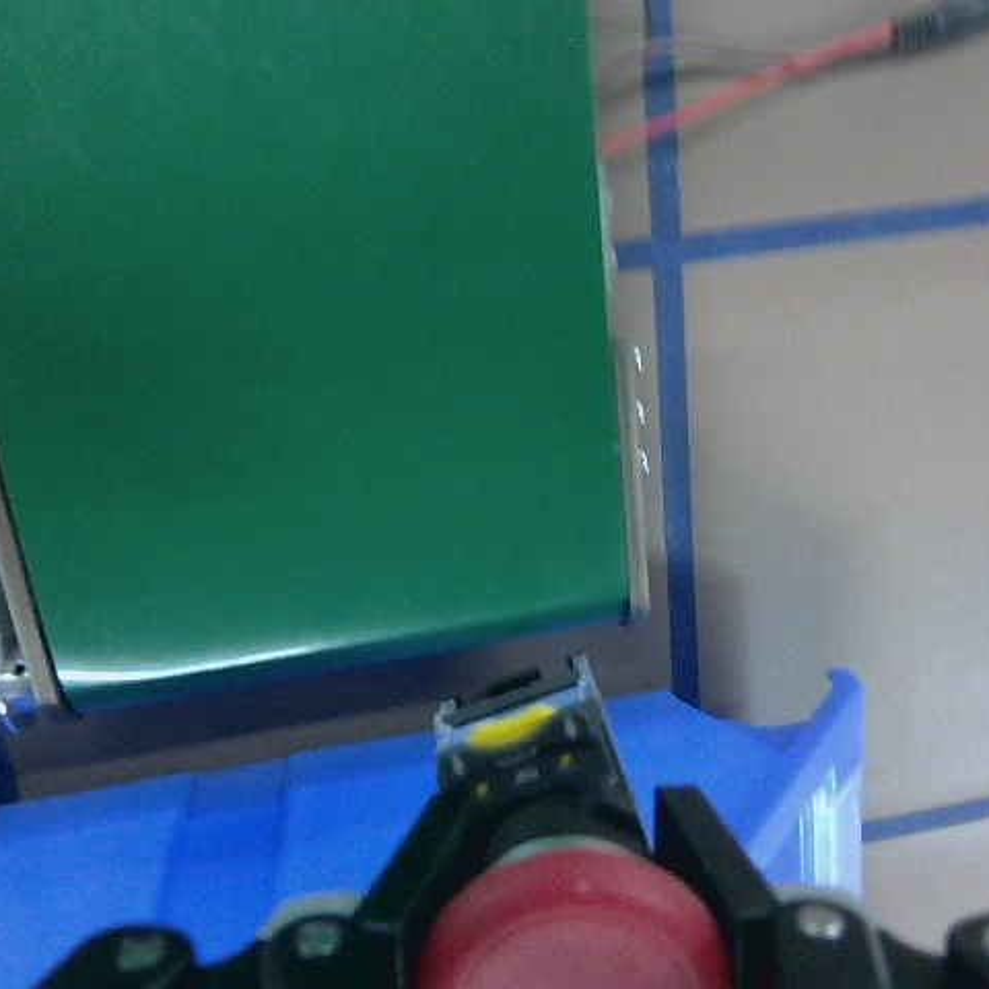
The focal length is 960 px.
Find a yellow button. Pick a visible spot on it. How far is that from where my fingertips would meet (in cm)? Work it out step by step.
Where the fingertips would meet: pixel (560, 839), depth ≈ 16.0 cm
Yellow button: pixel (512, 730), depth ≈ 16.5 cm
Ahead = object depth - fingertip depth = 16.5 - 16.0 = 0.5 cm
Right of the fingertips ≈ -0.8 cm
Down from the fingertips ≈ -1.7 cm
Straight-line distance = sqrt(ahead^2 + right^2 + down^2) = sqrt(0.5^2 + (-0.8)^2 + (-1.7)^2) = 1.9 cm
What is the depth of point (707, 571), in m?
0.337
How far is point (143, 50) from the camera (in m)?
0.207
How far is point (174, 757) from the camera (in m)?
0.326
